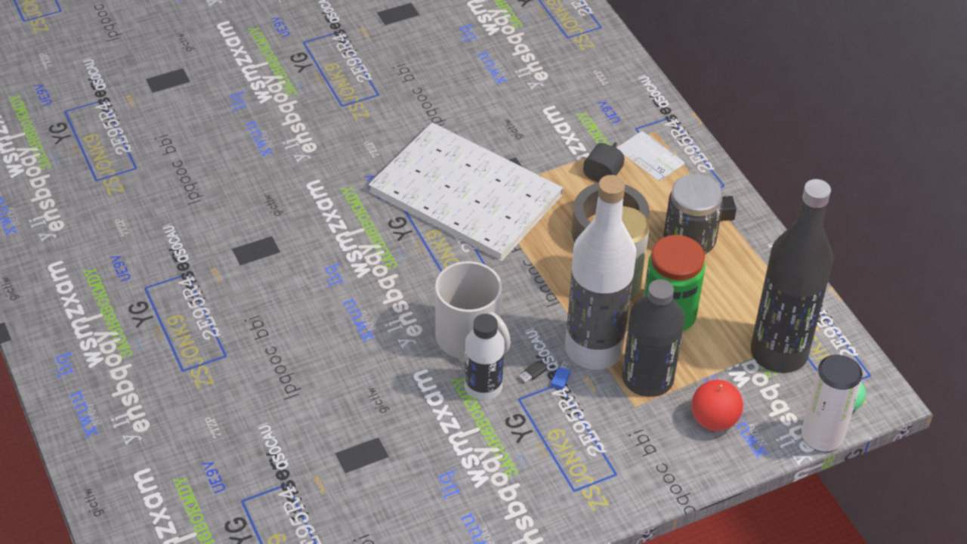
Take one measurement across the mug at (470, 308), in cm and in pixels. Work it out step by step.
Real size ~ 8.4 cm
Edges: (435, 314), (500, 304)
Apparent size = sqrt((500 - 435)**2 + (314 - 304)**2) = 66 px
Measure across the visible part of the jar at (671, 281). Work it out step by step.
Real size ~ 7.1 cm
Edges: (646, 277), (701, 286)
Apparent size = sqrt((701 - 646)**2 + (286 - 277)**2) = 56 px
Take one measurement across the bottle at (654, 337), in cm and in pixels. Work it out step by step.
Real size ~ 6.5 cm
Edges: (627, 333), (680, 342)
Apparent size = sqrt((680 - 627)**2 + (342 - 333)**2) = 54 px
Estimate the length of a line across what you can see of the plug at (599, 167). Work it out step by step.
Real size ~ 5.7 cm
Edges: (591, 179), (616, 147)
Apparent size = sqrt((616 - 591)**2 + (179 - 147)**2) = 41 px
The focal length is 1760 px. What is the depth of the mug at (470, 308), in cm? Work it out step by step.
Depth = focal length * real size / apparent size = 1760 * 8.4 / 66 = 224.0 cm
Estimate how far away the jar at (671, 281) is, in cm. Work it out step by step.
Depth = focal length * real size / apparent size = 1760 * 7.1 / 56 = 223.1 cm
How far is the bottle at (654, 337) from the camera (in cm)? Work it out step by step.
Depth = focal length * real size / apparent size = 1760 * 6.5 / 54 = 211.9 cm
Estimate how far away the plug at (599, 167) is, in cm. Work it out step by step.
Depth = focal length * real size / apparent size = 1760 * 5.7 / 41 = 244.7 cm
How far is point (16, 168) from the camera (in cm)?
246.6
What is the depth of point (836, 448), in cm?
217.2
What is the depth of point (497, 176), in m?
2.455
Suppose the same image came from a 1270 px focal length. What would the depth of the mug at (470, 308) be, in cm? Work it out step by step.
Depth = focal length * real size / apparent size = 1270 * 8.4 / 66 = 161.6 cm
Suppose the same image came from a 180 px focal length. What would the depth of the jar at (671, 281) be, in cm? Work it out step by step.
Depth = focal length * real size / apparent size = 180 * 7.1 / 56 = 22.8 cm
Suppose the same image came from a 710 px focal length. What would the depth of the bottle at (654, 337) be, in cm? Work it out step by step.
Depth = focal length * real size / apparent size = 710 * 6.5 / 54 = 85.5 cm
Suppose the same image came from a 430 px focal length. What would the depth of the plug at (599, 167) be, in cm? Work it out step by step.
Depth = focal length * real size / apparent size = 430 * 5.7 / 41 = 59.8 cm
